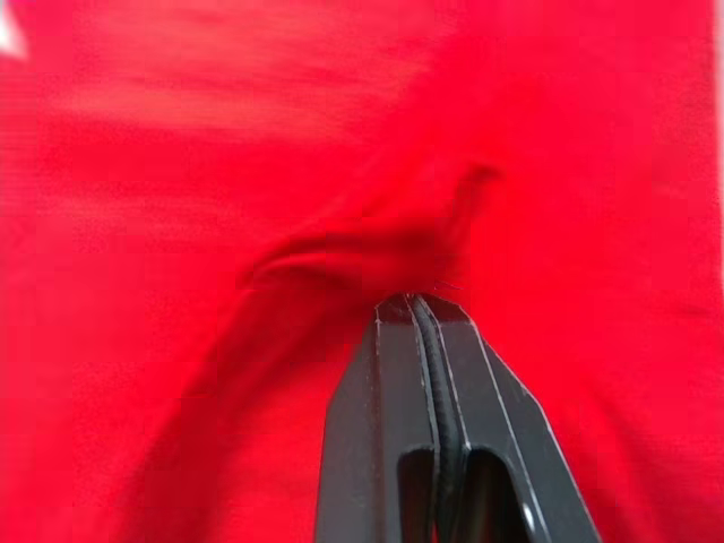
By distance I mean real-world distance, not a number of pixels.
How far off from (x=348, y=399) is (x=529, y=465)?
2.6 centimetres

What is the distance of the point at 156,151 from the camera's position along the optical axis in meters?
0.110

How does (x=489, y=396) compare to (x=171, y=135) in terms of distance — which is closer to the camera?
(x=489, y=396)

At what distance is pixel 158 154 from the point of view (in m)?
0.110

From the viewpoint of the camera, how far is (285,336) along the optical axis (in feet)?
0.282

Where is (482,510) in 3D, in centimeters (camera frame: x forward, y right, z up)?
(5.8, 1.6, -3.2)

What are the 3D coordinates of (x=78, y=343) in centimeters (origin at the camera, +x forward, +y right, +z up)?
(9.3, -6.0, -1.5)

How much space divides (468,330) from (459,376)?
0.010 metres

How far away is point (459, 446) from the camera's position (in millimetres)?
57

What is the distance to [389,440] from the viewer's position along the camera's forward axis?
0.056 metres

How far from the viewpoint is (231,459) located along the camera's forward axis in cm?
8.2

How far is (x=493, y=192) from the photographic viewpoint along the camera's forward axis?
0.339ft

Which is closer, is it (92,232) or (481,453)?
(481,453)

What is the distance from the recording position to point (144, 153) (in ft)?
0.362

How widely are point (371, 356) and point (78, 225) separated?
3.19 inches

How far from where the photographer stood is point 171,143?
0.363ft

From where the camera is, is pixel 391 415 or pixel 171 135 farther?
pixel 171 135

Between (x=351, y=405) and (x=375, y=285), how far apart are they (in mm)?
29

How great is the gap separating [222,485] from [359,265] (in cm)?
4.8

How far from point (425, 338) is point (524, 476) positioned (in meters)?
0.025

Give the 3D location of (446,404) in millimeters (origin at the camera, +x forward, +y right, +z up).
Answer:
(61, 11, -18)
